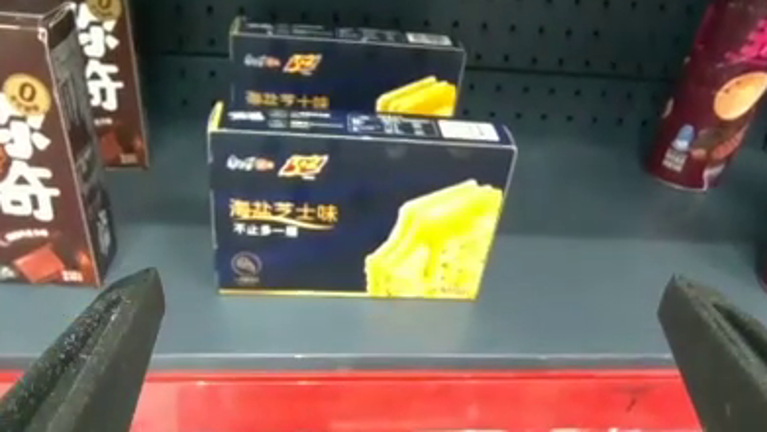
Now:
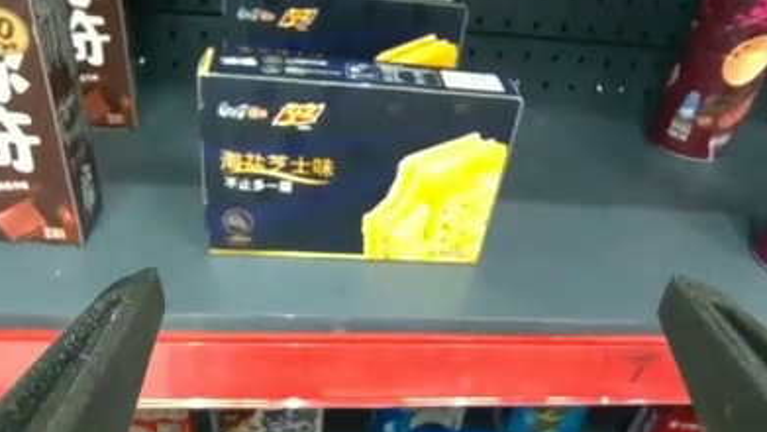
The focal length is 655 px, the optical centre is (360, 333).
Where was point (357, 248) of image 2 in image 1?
[361, 287]
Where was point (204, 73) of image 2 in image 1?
[214, 129]
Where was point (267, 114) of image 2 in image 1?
[274, 166]
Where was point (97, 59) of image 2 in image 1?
[110, 105]
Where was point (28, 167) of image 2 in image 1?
[48, 216]
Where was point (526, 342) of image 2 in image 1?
[523, 377]
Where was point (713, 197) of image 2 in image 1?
[711, 227]
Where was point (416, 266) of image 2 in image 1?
[417, 302]
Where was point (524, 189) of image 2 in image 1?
[523, 224]
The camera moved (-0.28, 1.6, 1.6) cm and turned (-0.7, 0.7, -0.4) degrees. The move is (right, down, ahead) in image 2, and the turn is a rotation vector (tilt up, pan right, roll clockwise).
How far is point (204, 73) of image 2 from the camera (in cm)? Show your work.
Same point in image 1: (214, 129)
Lens distortion: small
Corrected for the turn = (214, 129) rotated by (0.7, -0.7, 0.4) degrees = (206, 119)
Shift in y = 119 - 73 = 46 px
Pixels from centre = 119 - 333 = -214 px
Depth = (focal length * move down - pixels from centre * move ahead) / shift = (655 * 1.6 - (-214) * 1.6) / 46 = (1048 - (-342.4)) / 46 = 1390.4 / 46 = 30.2 cm
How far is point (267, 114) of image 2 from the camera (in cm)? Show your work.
Same point in image 1: (274, 166)
Lens distortion: small
Corrected for the turn = (274, 166) rotated by (0.7, -0.7, 0.4) degrees = (267, 157)
Shift in y = 157 - 114 = 43 px
Pixels from centre = 157 - 333 = -176 px
Depth = (focal length * move down - pixels from centre * move ahead) / shift = (655 * 1.6 - (-176) * 1.6) / 43 = (1048 - (-281.6)) / 43 = 1329.6 / 43 = 30.9 cm
